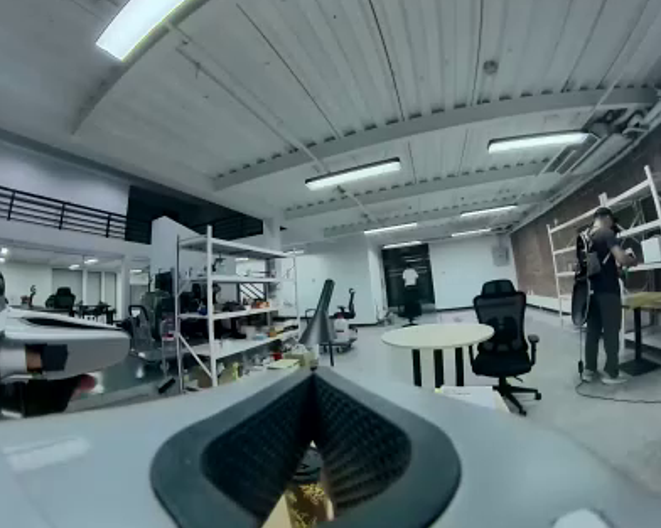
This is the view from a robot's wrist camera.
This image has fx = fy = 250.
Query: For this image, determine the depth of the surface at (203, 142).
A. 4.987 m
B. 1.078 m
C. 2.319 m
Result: C.
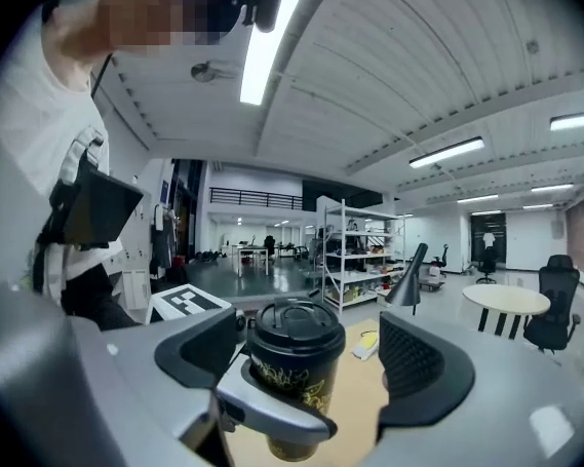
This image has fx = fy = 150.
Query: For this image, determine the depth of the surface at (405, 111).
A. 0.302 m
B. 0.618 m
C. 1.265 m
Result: C.
